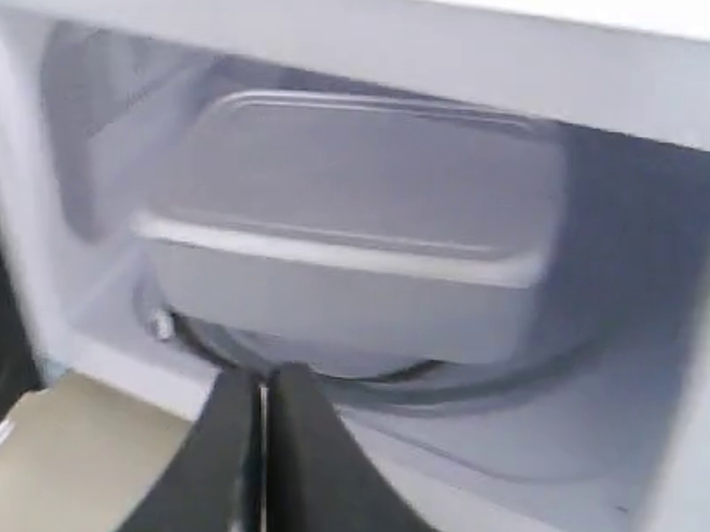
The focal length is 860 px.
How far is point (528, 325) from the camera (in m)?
0.390
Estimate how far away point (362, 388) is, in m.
0.395
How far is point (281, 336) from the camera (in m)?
0.419
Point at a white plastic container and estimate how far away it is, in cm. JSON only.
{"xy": [388, 225], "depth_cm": 39.1}
